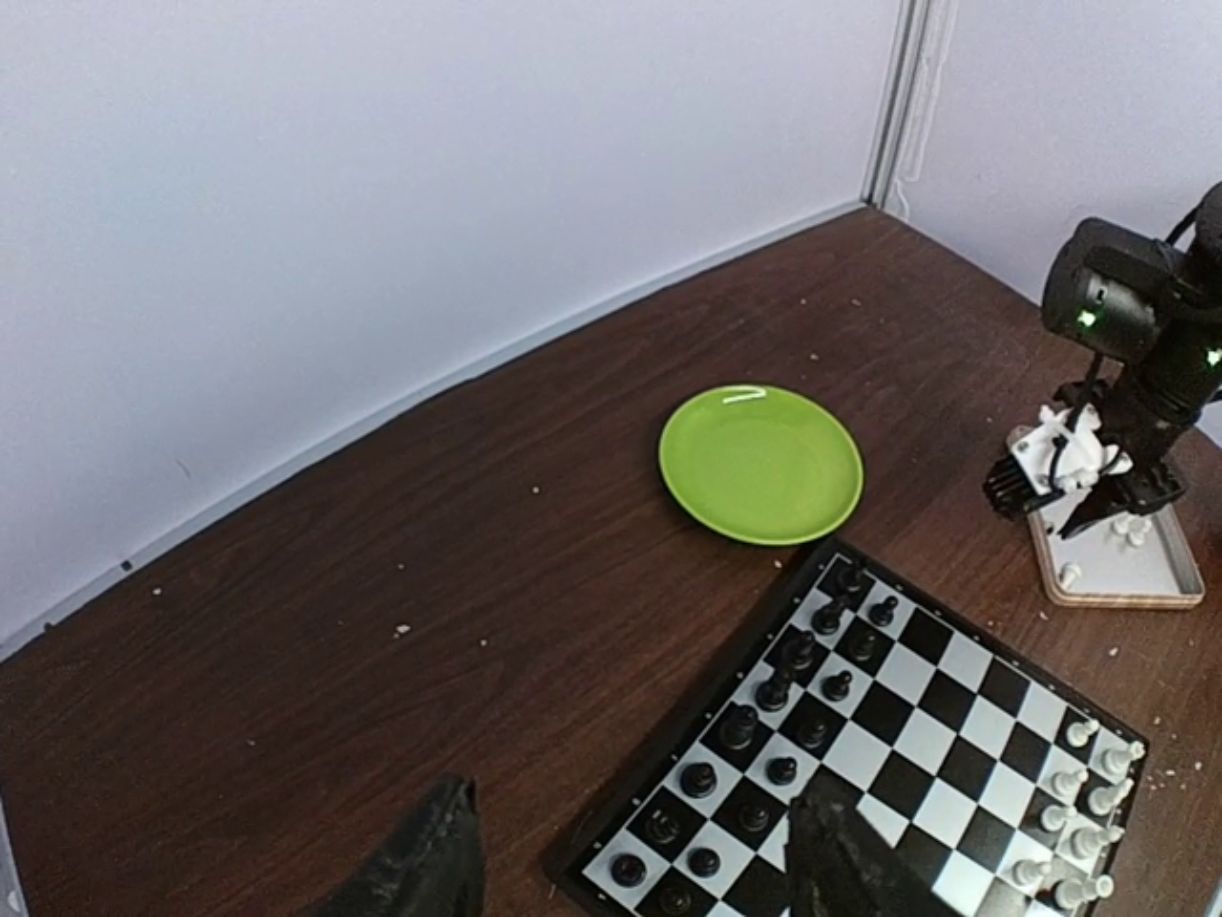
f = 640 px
> Ignore everything else; how wide is the green plate at 757,459, in inches? Leave out the unit.
5.9
> From where the camera stands, is the white pawn at 1079,734 or the white chessman at 1089,841 closer?
white chessman
